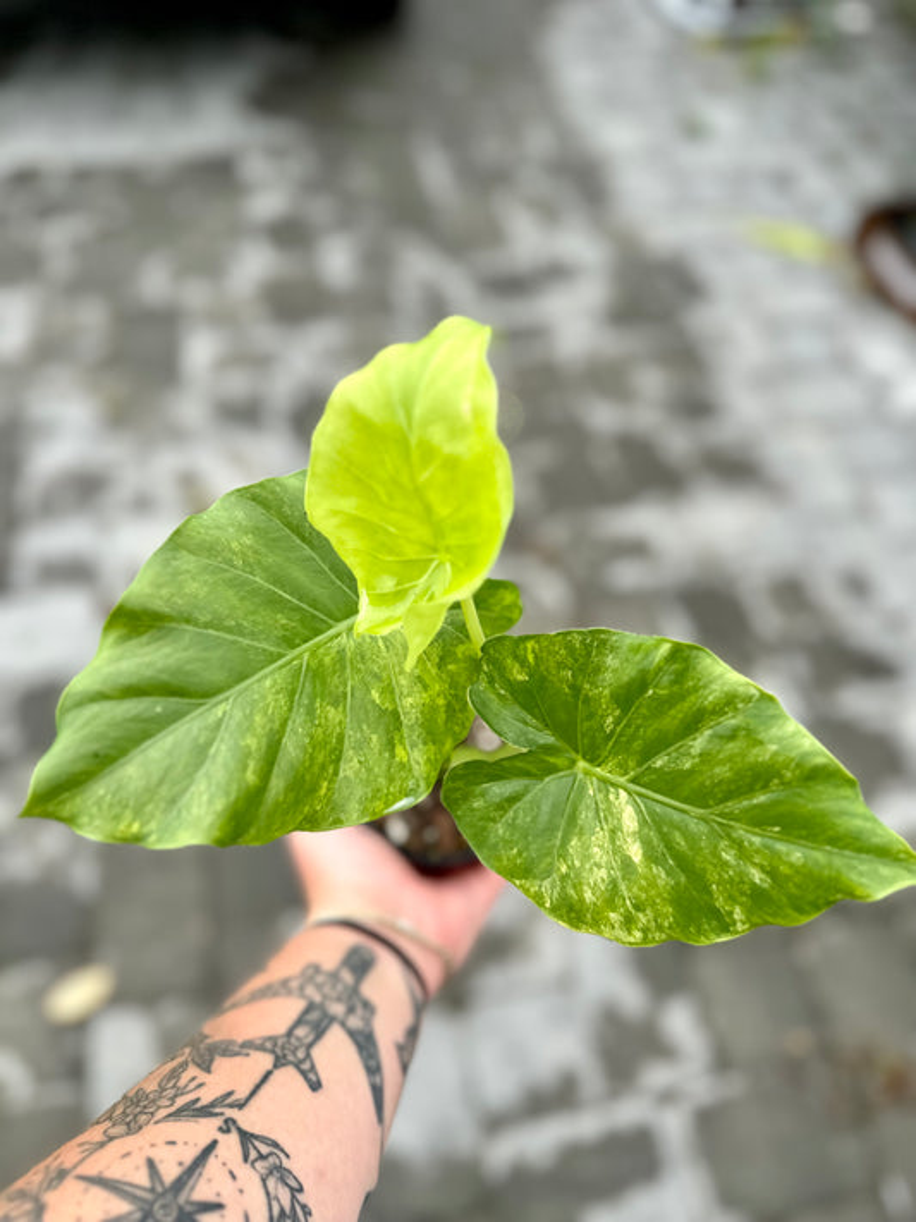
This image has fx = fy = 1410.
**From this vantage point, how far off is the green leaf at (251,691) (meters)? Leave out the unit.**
0.542

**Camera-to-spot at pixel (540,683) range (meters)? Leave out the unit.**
0.546

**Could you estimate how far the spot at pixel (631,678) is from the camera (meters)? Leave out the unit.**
0.533

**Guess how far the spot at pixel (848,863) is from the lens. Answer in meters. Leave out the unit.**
0.491

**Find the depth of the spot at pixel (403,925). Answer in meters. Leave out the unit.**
0.730

